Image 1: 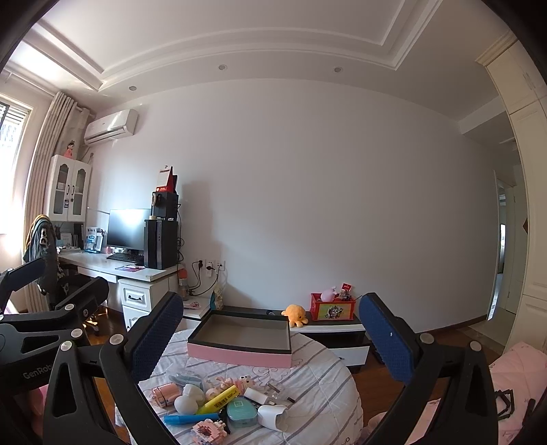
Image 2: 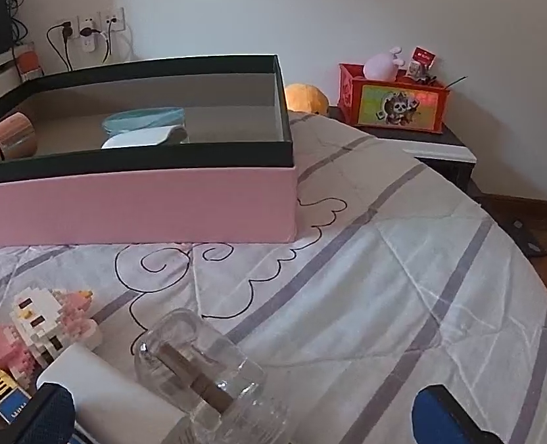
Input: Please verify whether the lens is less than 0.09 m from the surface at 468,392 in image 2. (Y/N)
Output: N
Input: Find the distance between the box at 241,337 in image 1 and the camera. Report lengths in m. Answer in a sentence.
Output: Looking through the camera, the box at 241,337 in image 1 is about 0.62 m away.
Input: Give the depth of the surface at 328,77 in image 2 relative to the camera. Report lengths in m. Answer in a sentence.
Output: Looking through the camera, the surface at 328,77 in image 2 is about 1.36 m away.
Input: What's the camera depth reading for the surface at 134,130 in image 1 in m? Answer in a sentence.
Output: The camera is separated from the surface at 134,130 in image 1 by 1.78 m.
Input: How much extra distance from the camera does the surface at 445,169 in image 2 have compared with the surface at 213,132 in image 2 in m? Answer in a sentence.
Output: Along the optical axis, the surface at 445,169 in image 2 is offset behind the surface at 213,132 in image 2 by 0.79 m.
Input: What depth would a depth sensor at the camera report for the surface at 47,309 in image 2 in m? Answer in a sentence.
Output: The surface at 47,309 in image 2 is at a depth of 0.15 m.
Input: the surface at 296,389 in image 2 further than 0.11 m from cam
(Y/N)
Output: Y
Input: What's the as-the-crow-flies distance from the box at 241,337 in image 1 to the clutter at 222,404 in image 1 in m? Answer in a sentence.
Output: The 3D distance between the box at 241,337 in image 1 and the clutter at 222,404 in image 1 comes to 0.33 m.
